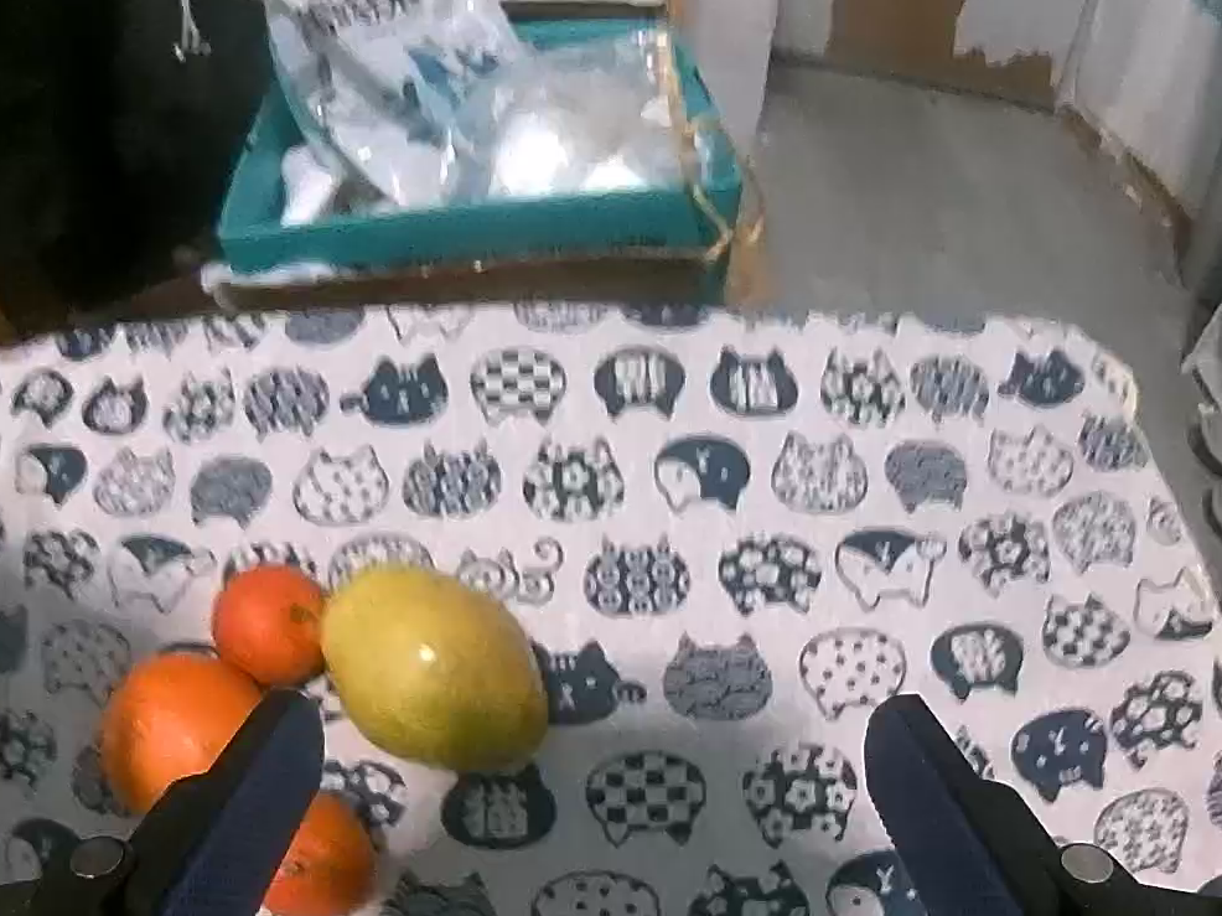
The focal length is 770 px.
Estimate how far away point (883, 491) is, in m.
0.313
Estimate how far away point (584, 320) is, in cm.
34.1
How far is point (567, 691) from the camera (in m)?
0.273
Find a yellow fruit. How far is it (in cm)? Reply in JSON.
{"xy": [430, 663], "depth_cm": 21.9}
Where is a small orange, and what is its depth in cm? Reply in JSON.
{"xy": [327, 865], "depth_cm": 20.0}
